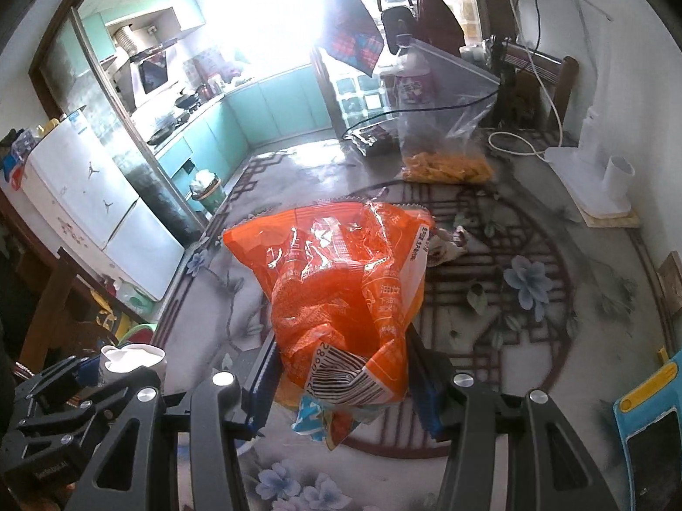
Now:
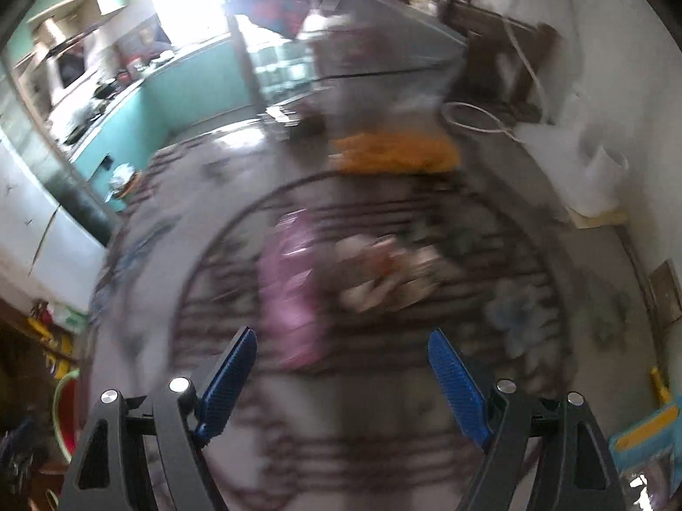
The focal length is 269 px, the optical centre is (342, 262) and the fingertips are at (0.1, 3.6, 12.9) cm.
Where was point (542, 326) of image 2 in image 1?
[548, 291]
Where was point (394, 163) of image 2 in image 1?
[446, 175]
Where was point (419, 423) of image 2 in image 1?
[448, 344]
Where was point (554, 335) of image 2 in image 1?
[558, 299]
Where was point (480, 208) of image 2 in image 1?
[507, 208]
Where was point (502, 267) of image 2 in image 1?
[519, 248]
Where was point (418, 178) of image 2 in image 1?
[462, 186]
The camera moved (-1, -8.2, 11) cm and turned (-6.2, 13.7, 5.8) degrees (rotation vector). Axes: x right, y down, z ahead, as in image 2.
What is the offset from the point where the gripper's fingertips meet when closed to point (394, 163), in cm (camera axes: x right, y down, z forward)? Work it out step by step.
Match in image 1: (446, 175)
Lens distortion: too large to triangulate
Depth ≈ 30.5 cm
Right of the camera ≈ 6.3 cm
Down from the camera ≈ -12.0 cm
Offset = (right, down, depth) - fingertips = (6.3, -12.0, 30.5) - (0.1, 3.6, 12.9) = (6.2, -15.6, 17.6) cm
Would the fingertips close on that exact spot? no
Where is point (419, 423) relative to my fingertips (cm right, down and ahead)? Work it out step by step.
Match in image 1: (448, 344)
Lens distortion: too large to triangulate
Depth ≈ 18.8 cm
Right of the camera ≈ 6.4 cm
Down from the camera ≈ 13.5 cm
Offset = (right, down, depth) - fingertips = (6.4, 13.5, 18.8) - (0.1, 3.6, 12.9) = (6.3, 9.9, 5.9) cm
Would the fingertips close on that exact spot? no
